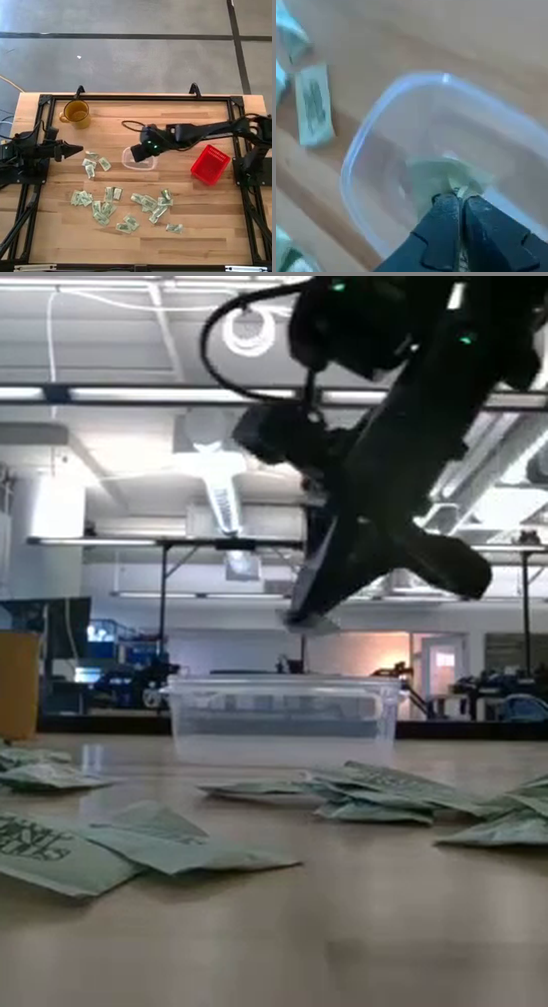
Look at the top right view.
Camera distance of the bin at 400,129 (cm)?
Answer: 22.8 centimetres.
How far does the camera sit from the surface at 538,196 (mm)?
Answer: 178 millimetres.
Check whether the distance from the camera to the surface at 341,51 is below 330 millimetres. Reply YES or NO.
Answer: YES.
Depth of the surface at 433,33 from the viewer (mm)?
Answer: 221 millimetres.
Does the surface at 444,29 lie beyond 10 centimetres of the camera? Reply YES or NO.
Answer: YES.
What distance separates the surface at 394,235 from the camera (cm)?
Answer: 22.2 centimetres.
